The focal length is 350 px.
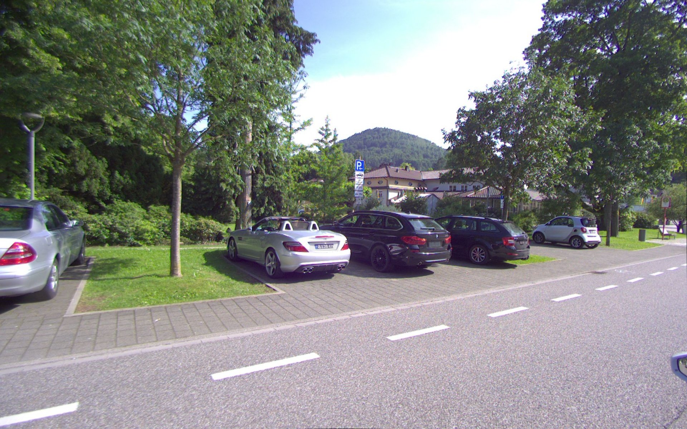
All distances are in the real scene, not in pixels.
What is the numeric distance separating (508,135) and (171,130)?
32.2 feet

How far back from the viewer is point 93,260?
8.04 metres

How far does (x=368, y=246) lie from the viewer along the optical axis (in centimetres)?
918

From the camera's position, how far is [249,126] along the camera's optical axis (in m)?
7.29

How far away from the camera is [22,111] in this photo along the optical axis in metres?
10.5

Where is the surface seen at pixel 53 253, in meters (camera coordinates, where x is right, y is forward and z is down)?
(-4.65, 5.59, 0.55)

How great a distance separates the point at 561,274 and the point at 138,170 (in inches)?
793

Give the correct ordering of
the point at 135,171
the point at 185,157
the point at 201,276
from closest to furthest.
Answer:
the point at 201,276
the point at 185,157
the point at 135,171

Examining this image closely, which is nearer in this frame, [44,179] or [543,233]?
[44,179]

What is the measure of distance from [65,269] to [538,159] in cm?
1389

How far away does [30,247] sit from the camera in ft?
15.7

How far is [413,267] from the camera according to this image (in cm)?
953

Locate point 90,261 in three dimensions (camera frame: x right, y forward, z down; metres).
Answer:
(-5.70, 7.86, 0.95)

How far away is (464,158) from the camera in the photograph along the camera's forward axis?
541 inches

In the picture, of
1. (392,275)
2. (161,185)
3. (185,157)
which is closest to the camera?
(185,157)

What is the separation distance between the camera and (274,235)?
7.52 meters

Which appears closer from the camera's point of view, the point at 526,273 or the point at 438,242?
the point at 438,242

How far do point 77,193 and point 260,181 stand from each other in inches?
356

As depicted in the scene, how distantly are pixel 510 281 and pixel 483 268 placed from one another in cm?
155

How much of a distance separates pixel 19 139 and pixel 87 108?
8.09m

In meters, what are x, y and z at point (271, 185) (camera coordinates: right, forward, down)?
(-4.34, 20.48, -1.80)

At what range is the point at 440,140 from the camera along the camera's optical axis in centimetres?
1424

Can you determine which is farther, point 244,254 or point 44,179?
point 44,179
